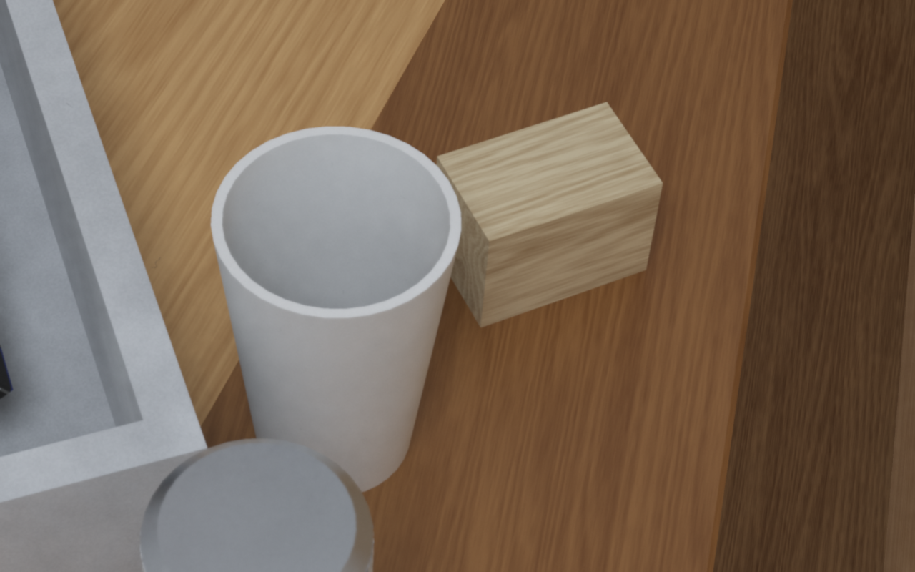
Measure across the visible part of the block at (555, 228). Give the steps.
Physical size ≈ 5.7 cm
Edges: (523, 129), (577, 293)
Size in the image = √((577 − 523)² + (293 − 129)²) = 173 px
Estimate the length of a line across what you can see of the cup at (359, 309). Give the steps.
Physical size ≈ 6.3 cm
Edges: (221, 275), (437, 328)
Size in the image = √((437 − 221)² + (328 − 275)²) = 222 px
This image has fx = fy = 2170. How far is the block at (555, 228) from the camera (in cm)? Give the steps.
Distance from the camera = focal length × physical size ÷ size in the image = 2170 × 5.7 ÷ 173 = 71.5 cm
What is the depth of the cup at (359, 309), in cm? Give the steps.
Distance from the camera = focal length × physical size ÷ size in the image = 2170 × 6.3 ÷ 222 = 61.6 cm
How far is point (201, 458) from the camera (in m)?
0.502
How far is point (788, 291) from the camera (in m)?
1.874
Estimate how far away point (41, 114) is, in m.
0.652
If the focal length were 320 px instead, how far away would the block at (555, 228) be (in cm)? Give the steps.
Distance from the camera = focal length × physical size ÷ size in the image = 320 × 5.7 ÷ 173 = 10.5 cm
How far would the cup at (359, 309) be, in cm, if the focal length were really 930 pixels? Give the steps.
Distance from the camera = focal length × physical size ÷ size in the image = 930 × 6.3 ÷ 222 = 26.4 cm
